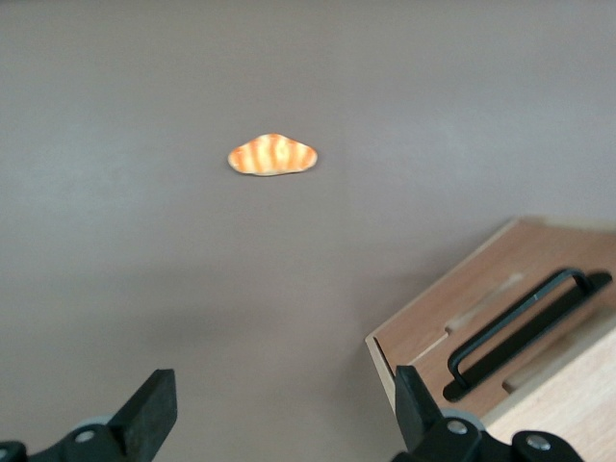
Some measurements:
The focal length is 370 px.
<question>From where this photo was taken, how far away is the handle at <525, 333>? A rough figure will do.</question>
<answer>37 centimetres.</answer>
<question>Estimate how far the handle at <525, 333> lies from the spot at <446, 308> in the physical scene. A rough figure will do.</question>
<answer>16 centimetres.</answer>
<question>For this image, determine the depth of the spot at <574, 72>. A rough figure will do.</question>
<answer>60 centimetres.</answer>
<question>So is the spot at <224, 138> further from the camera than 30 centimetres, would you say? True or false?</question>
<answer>True.</answer>
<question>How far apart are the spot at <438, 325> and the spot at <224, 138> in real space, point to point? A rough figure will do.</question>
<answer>43 centimetres.</answer>
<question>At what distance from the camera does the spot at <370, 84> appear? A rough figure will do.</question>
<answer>60 centimetres.</answer>
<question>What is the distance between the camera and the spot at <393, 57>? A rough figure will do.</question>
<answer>60 centimetres.</answer>
